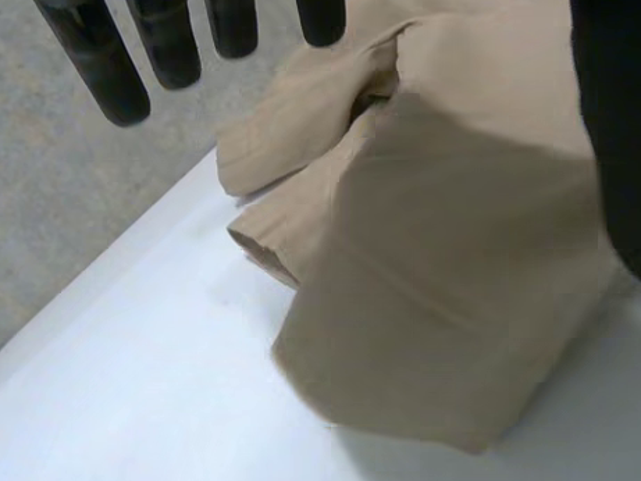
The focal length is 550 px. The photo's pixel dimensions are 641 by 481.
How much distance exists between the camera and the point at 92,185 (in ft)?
2.097

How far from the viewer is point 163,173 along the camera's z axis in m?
0.659

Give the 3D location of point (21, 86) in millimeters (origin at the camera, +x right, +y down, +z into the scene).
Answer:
(-321, -166, 587)

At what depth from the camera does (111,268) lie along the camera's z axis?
572 mm

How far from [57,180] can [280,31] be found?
12.31 inches

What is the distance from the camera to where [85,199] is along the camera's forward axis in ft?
2.103

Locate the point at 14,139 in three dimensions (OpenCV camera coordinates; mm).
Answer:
(-335, -111, 600)

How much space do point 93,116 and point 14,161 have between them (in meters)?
0.099

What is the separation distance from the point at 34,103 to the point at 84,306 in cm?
23.6

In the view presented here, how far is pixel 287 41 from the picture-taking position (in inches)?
25.99

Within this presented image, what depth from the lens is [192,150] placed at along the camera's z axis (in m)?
0.662

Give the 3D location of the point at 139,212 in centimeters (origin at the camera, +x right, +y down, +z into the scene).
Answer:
(-21.8, -3.5, 66.2)

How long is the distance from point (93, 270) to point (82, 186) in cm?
9.9

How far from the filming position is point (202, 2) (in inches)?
24.22

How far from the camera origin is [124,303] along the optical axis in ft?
1.499

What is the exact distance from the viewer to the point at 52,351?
0.499m
